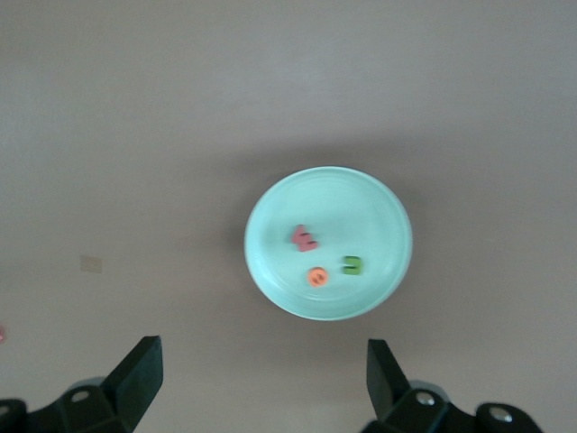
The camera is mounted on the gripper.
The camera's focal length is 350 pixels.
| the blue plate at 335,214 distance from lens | 431 millimeters |
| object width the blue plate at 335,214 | 200 millimeters |
